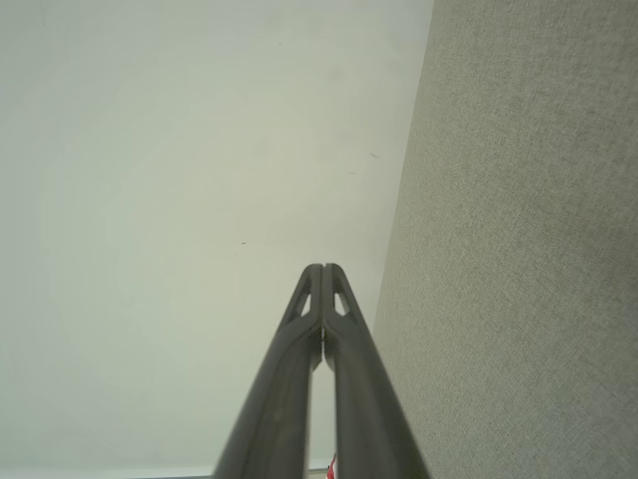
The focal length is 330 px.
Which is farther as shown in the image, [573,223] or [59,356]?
[59,356]

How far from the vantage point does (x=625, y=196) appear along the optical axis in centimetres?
11.2

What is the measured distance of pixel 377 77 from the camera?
49.7 centimetres

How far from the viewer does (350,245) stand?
2.152 feet

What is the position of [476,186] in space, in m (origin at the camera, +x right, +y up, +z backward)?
(0.104, 0.035, -0.210)

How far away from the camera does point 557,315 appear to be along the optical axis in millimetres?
143

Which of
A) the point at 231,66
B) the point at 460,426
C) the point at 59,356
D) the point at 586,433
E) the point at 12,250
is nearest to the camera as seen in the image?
the point at 586,433

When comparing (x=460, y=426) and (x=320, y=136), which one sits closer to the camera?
(x=460, y=426)

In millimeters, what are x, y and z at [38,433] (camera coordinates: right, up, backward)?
(-771, -532, -885)

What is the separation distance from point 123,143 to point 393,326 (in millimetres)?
508

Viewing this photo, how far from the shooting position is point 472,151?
0.705 feet

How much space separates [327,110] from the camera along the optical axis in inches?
20.56

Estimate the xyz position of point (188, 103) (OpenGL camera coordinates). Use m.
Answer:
(-0.204, 0.212, -0.512)

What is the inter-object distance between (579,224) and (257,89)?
48.3 cm

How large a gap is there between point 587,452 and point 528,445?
1.49 inches

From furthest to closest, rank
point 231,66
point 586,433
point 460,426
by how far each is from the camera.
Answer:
point 231,66, point 460,426, point 586,433

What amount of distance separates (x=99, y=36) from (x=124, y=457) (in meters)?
1.05

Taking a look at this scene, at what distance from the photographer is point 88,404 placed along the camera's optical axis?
85.7cm

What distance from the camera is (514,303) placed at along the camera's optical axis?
17.1 centimetres

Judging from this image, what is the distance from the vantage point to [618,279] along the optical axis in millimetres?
116

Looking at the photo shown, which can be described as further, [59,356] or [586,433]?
[59,356]

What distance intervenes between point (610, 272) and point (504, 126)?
0.10 metres

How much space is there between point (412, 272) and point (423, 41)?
1.186 feet
